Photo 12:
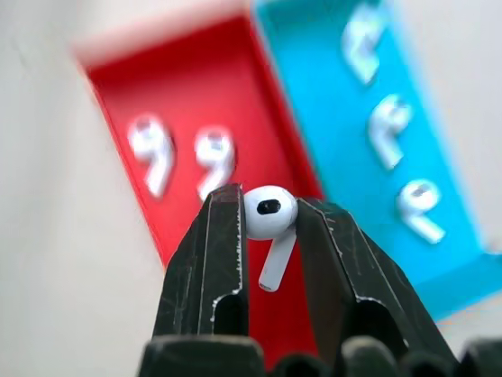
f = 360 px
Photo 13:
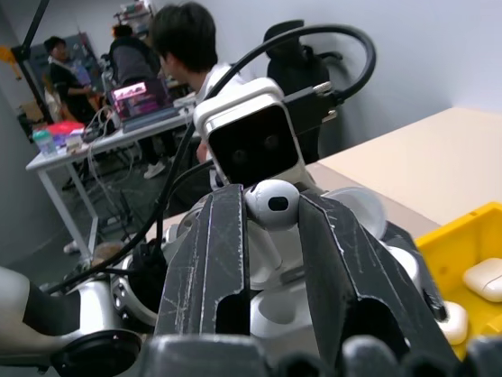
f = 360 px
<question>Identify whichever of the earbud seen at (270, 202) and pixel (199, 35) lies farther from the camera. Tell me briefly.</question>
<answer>Pixel (199, 35) is deeper.</answer>
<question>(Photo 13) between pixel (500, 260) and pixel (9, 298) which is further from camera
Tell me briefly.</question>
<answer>Probably pixel (500, 260).</answer>
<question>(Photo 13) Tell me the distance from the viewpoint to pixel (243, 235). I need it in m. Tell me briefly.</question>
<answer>It's about 0.071m away.</answer>
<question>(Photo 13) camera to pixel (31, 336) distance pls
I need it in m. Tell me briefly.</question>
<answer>0.249m or so.</answer>
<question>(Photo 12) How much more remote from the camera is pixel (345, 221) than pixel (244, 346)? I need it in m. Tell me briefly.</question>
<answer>About 0.029m.</answer>
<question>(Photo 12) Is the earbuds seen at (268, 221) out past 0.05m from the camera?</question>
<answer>Yep.</answer>
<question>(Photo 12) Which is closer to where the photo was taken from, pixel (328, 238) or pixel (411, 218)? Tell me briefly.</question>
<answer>Pretty sure it's pixel (328, 238).</answer>
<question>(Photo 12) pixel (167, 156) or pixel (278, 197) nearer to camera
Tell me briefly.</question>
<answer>It looks like pixel (278, 197) is nearer.</answer>
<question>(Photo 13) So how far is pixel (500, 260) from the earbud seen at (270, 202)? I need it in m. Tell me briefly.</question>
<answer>~0.356m</answer>
